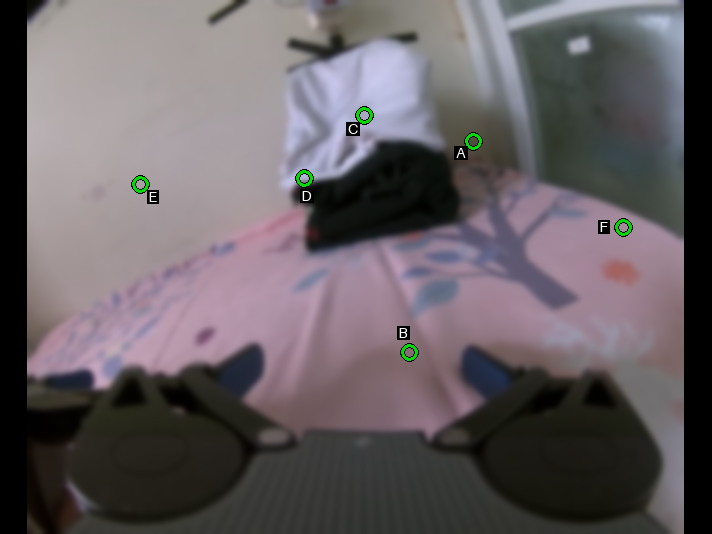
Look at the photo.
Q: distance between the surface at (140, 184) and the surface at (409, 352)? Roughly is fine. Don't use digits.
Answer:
forty-seven centimetres
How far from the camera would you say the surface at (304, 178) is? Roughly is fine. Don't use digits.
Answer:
twenty-nine centimetres
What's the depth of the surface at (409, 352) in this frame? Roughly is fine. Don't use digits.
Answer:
sixteen centimetres
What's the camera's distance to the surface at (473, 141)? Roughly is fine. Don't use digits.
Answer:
fifty centimetres
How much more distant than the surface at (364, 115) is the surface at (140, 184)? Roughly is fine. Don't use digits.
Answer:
thirteen centimetres
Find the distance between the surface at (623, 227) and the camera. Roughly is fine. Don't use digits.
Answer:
twenty centimetres
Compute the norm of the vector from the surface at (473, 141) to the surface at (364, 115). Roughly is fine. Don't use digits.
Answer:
thirty-four centimetres
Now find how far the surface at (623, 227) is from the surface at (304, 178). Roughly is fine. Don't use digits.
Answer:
thirty-one centimetres
